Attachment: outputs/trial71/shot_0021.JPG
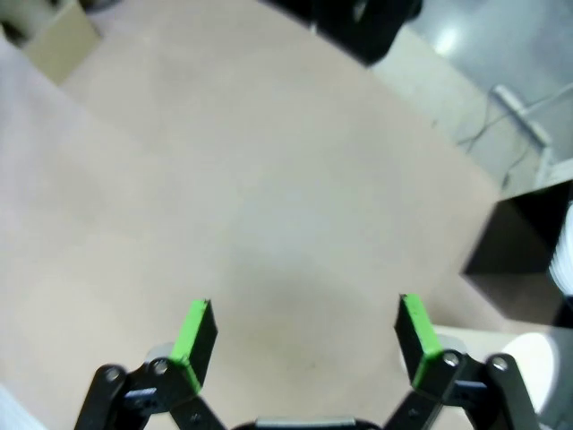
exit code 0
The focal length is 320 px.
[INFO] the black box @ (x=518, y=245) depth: 27.6 centimetres
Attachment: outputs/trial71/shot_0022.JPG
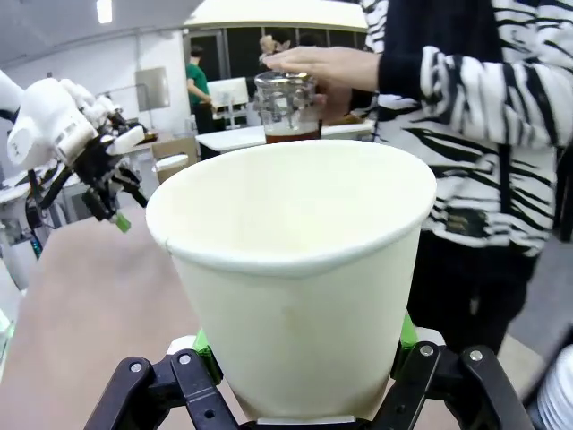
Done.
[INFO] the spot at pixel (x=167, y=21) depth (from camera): 469.2 centimetres
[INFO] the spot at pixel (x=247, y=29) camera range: 536.9 centimetres
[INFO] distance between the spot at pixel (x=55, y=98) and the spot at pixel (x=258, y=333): 61.9 centimetres
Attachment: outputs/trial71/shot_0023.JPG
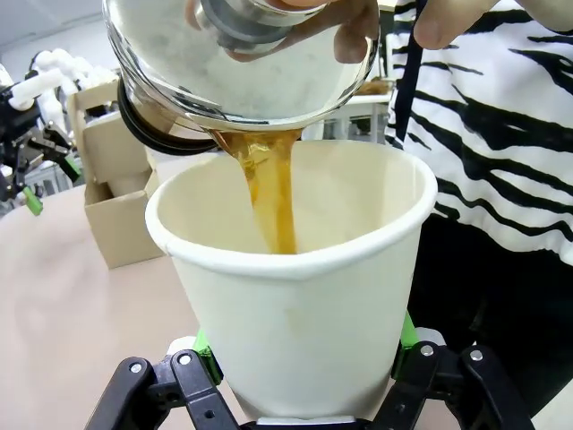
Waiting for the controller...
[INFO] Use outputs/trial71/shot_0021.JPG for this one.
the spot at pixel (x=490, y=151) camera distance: 146.2 centimetres
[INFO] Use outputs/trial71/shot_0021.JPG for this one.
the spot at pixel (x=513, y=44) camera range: 135.3 centimetres
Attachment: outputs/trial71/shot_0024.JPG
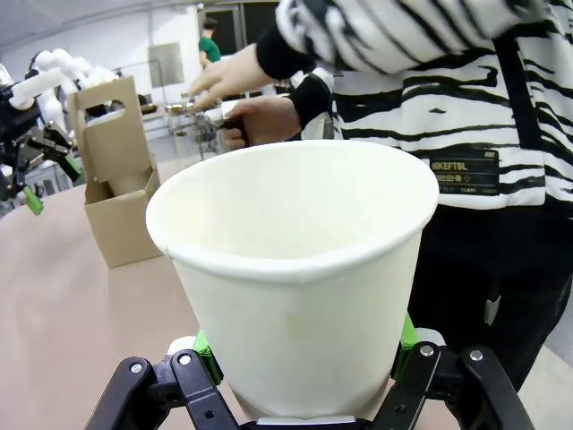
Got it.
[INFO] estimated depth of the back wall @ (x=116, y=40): 438.0 centimetres
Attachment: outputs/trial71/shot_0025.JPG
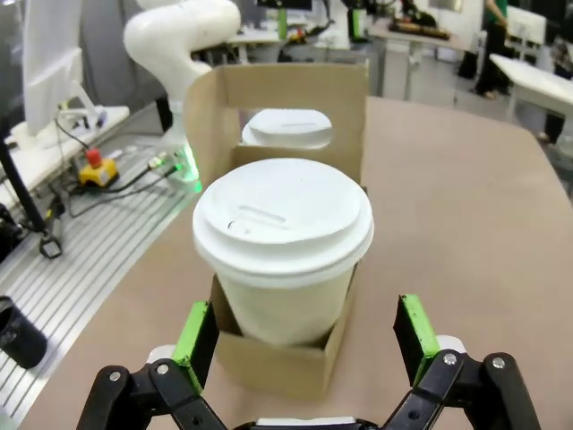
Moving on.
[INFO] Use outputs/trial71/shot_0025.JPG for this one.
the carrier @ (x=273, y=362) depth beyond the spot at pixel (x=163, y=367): 11.0 centimetres
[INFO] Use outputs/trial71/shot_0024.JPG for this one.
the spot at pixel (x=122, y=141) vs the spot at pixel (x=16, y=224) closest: The spot at pixel (x=122, y=141)
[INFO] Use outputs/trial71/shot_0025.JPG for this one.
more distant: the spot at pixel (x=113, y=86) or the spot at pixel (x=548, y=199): The spot at pixel (x=113, y=86)
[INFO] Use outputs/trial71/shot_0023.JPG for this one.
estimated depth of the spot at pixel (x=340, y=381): 8.1 centimetres
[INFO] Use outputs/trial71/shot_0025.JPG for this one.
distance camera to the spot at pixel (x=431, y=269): 33.2 centimetres
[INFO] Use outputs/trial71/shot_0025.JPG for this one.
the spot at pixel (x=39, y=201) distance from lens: 72.1 centimetres
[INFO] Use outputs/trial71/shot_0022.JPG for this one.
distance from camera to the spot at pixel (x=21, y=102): 44.3 centimetres
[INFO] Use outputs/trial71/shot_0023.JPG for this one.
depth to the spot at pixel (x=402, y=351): 10.2 centimetres
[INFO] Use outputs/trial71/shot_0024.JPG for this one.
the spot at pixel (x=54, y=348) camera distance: 25.1 centimetres
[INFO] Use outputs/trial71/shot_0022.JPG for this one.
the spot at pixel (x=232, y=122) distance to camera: 475.2 centimetres
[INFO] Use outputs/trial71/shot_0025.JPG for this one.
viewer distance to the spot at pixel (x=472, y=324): 27.4 centimetres
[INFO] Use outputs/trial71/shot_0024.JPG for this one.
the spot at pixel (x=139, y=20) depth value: 439.0 centimetres
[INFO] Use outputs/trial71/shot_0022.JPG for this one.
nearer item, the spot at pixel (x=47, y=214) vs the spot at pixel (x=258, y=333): The spot at pixel (x=258, y=333)
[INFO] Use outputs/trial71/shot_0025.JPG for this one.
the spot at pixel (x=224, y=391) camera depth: 24.4 centimetres
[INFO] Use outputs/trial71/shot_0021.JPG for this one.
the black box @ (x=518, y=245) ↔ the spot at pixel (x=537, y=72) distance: 186.9 centimetres
